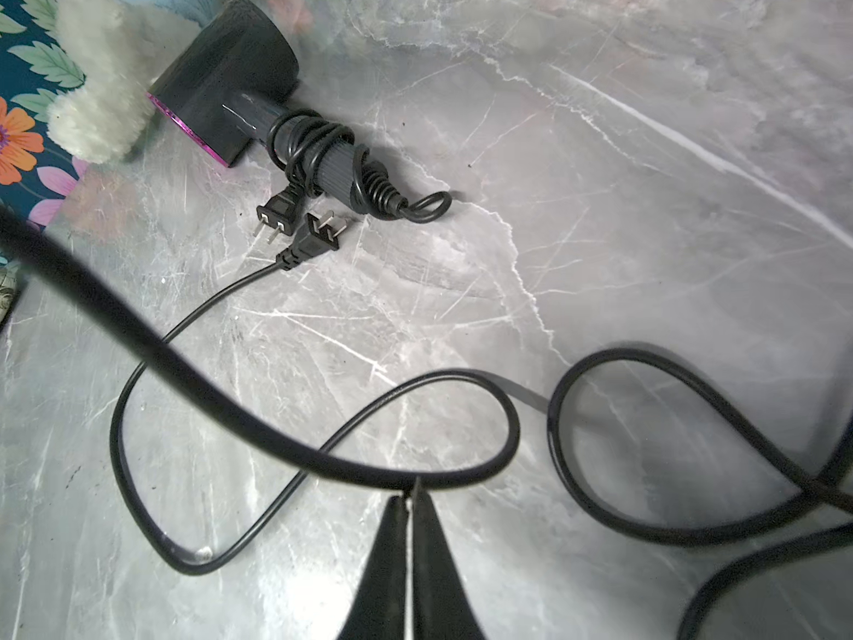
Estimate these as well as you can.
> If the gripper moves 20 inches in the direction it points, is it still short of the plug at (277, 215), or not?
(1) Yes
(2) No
2
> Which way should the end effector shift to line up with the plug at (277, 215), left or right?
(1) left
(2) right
1
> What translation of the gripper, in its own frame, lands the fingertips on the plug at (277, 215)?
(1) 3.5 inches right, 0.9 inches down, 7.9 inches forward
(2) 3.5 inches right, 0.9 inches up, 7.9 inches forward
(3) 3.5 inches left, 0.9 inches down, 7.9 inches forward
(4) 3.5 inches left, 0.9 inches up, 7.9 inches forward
4
